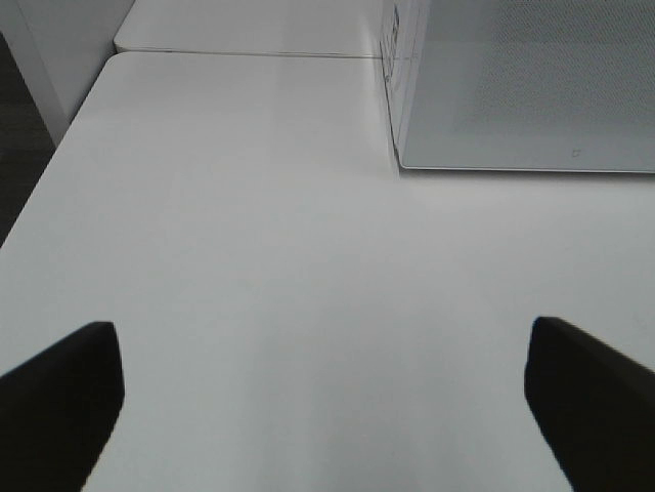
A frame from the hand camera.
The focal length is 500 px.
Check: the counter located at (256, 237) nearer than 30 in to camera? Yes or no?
yes
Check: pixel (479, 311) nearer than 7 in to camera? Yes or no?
no
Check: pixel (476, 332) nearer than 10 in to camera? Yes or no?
no
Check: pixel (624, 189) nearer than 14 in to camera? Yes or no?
no
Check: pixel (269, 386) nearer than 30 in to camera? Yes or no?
yes
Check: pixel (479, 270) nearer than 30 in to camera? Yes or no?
yes
